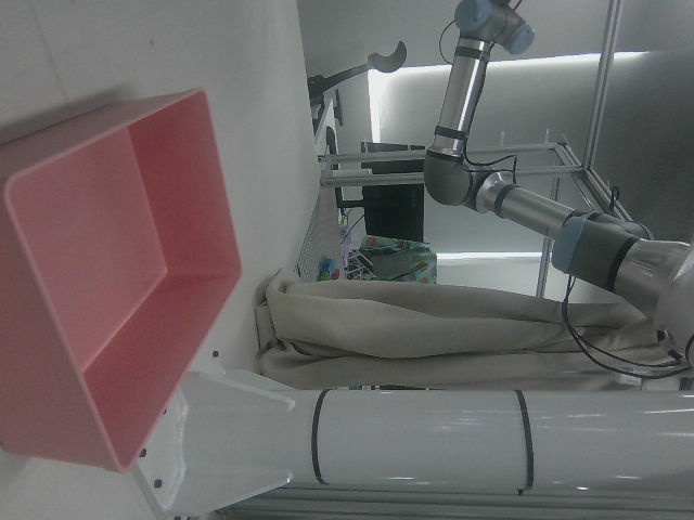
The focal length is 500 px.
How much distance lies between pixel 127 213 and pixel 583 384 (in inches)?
35.45

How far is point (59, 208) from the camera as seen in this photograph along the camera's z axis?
1.496 feet

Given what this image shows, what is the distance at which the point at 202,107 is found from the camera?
1.817 ft

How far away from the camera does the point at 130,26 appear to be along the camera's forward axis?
0.58 meters

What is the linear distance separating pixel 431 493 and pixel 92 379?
524 mm

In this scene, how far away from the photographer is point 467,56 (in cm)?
115.7

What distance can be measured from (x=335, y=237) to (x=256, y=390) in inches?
59.09

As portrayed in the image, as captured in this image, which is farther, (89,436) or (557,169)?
(557,169)

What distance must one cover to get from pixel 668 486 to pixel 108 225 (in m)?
0.70

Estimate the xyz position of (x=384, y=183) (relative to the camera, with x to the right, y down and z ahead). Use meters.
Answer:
(0.125, -0.265, 1.783)

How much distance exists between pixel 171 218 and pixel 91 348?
189 millimetres

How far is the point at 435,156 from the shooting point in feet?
4.08

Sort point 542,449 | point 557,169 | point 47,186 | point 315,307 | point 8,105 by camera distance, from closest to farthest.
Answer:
point 8,105
point 47,186
point 542,449
point 315,307
point 557,169

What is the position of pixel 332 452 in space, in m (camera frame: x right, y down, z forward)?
(-0.022, 0.245, 0.629)

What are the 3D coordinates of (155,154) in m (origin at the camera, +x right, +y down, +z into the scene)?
(-0.226, -0.121, 0.584)

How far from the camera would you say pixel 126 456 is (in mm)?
391

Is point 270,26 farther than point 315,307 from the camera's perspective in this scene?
Yes

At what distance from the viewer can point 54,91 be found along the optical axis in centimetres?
45.7

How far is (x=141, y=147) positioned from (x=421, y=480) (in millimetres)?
529

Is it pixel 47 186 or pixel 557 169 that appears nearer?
pixel 47 186

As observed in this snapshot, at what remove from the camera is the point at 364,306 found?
1026mm

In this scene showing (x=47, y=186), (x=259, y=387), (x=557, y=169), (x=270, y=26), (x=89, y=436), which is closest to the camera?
(x=89, y=436)

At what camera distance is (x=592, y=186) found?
1.57 meters
